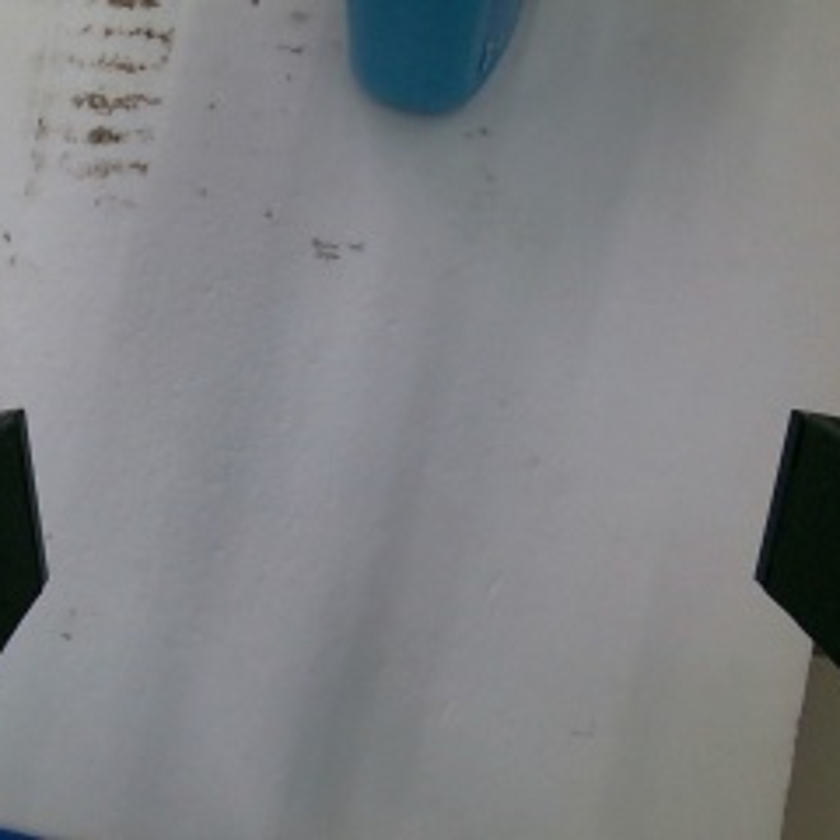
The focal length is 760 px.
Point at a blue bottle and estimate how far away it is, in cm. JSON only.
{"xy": [428, 43], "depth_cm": 19.7}
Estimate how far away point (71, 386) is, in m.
0.240
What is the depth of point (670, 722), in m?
0.224
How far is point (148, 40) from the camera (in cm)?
24.2
